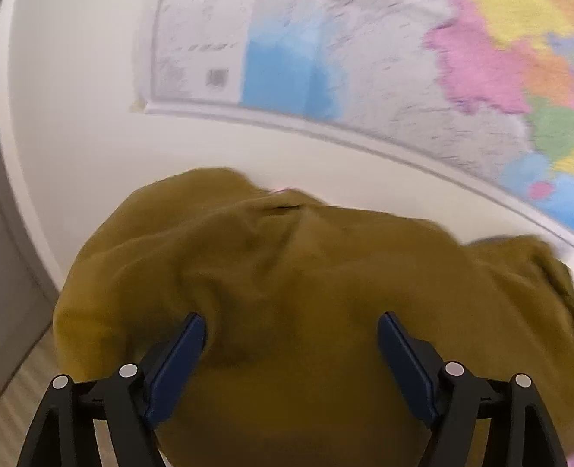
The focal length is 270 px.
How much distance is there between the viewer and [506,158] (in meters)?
0.218

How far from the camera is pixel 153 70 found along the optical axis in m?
0.295

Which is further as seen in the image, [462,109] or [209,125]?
[209,125]

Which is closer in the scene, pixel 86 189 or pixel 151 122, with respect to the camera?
pixel 151 122

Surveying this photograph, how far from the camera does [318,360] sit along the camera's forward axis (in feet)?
0.364

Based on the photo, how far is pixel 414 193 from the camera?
283 mm

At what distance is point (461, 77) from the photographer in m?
0.196

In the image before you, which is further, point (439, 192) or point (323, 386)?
point (439, 192)

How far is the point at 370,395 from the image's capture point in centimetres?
9.8

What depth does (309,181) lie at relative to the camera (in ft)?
1.047

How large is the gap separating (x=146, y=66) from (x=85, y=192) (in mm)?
351

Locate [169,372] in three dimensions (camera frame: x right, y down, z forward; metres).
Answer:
(-0.040, 0.046, 0.075)

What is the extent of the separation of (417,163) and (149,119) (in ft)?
1.226

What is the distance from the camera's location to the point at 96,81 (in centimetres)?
32.6

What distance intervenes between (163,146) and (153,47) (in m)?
0.157

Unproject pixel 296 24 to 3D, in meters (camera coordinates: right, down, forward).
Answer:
(0.009, -0.226, 0.222)

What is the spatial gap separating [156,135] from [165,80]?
0.087 metres
